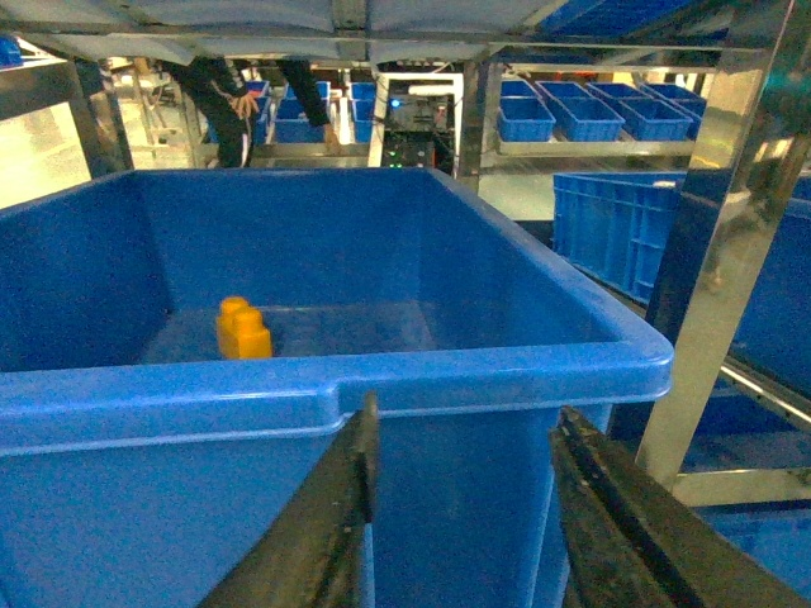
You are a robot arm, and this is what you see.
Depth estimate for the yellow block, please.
Depth: 480 millimeters.
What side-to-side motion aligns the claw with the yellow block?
Looks like 173 millimeters to the left.
